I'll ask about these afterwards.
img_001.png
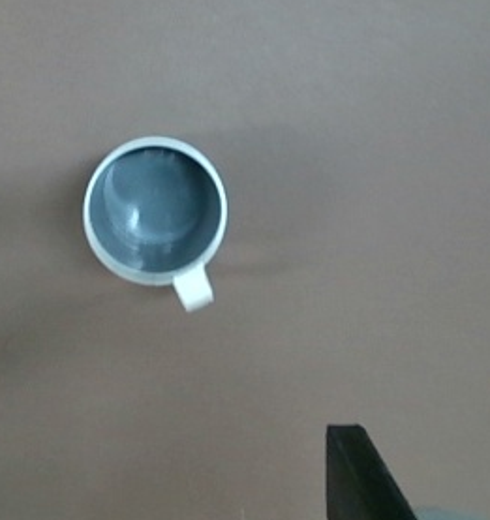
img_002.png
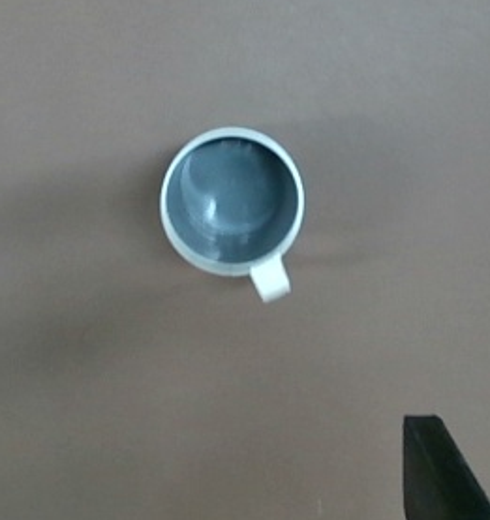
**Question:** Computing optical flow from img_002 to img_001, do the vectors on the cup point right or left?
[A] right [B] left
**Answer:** [B] left

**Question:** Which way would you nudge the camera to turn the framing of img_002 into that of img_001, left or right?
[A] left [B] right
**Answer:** [B] right

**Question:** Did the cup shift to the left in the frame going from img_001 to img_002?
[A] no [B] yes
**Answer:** [A] no

